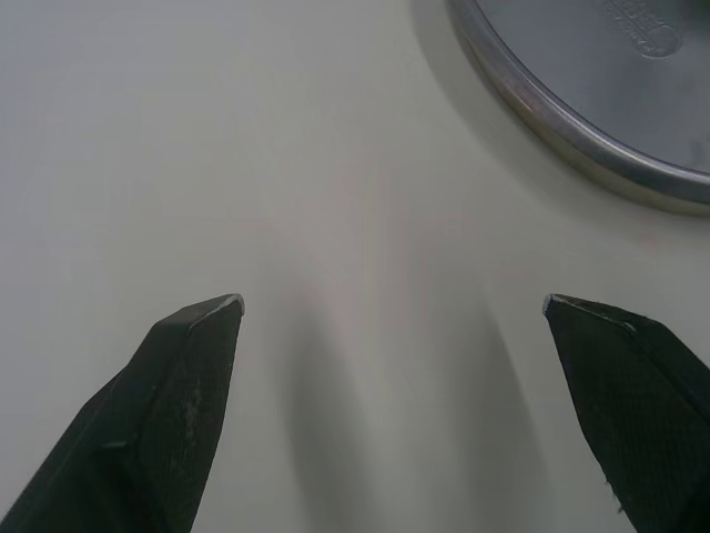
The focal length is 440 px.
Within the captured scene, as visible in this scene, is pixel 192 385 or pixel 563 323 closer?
pixel 192 385

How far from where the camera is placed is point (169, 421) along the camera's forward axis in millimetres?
62

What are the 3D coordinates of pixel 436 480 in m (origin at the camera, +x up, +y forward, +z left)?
(-0.057, 0.117, -0.021)

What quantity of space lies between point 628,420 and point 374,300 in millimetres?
77

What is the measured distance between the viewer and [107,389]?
6.4 centimetres

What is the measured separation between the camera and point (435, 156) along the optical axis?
0.149 metres

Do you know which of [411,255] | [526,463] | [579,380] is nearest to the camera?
[579,380]

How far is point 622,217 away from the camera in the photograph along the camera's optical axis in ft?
0.426

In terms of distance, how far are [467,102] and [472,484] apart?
12.2cm

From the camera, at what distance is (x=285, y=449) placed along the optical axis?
0.125 metres

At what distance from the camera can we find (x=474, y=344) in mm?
127

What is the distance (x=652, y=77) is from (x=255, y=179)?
13.9 cm

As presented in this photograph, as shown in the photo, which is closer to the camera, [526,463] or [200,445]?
[200,445]

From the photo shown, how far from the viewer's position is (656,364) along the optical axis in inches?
2.59

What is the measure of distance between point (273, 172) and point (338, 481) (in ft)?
0.339

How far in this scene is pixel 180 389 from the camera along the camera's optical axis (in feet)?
0.216

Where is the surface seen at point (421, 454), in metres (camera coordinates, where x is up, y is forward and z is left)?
(-0.052, 0.120, -0.017)

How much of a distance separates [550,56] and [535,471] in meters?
0.134

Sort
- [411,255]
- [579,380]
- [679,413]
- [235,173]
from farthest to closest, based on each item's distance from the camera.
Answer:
[235,173] > [411,255] > [579,380] > [679,413]

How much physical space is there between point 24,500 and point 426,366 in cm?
9.6

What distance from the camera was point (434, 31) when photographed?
0.548 feet

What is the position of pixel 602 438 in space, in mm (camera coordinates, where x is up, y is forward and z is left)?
(-31, 78, -44)

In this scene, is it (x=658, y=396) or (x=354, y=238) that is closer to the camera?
(x=658, y=396)
